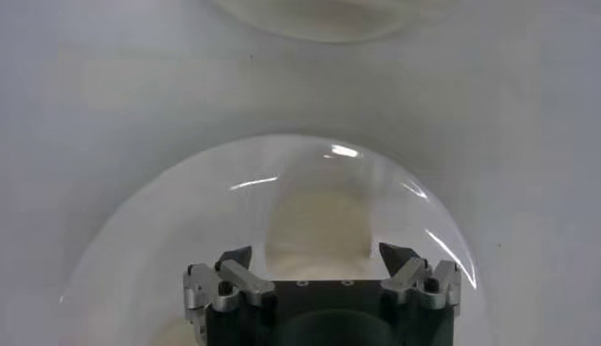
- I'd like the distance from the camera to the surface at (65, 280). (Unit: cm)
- around 22.2 centimeters
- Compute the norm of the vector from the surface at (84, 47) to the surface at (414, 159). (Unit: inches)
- around 10.5 inches
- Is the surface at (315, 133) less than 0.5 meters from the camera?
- yes
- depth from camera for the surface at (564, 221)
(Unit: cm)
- around 28.1 centimeters
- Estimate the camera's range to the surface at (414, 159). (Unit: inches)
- around 10.3 inches
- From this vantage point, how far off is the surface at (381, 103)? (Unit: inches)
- around 10.2 inches
